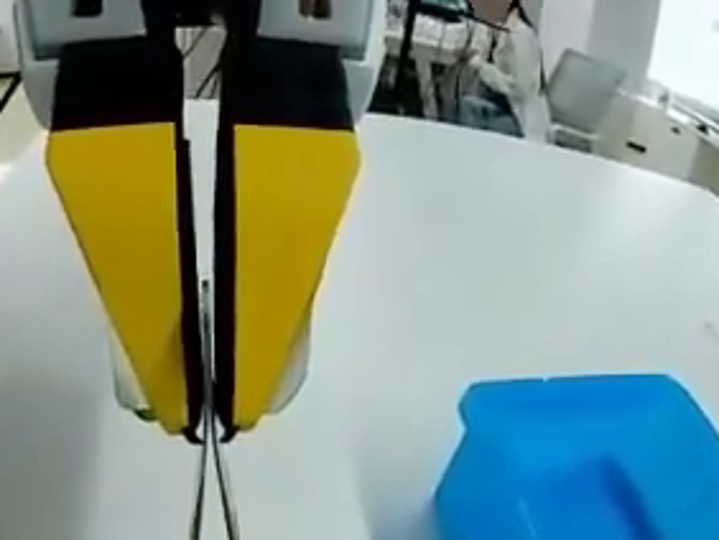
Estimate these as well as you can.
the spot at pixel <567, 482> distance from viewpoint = 21 centimetres.
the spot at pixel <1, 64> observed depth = 346 centimetres.
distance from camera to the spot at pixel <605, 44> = 362 centimetres.
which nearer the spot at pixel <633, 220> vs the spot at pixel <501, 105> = The spot at pixel <633, 220>.
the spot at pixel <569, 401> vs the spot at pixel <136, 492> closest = The spot at pixel <136, 492>.
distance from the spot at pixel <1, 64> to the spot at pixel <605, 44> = 476 centimetres.
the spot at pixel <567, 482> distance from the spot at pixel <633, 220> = 47 centimetres.
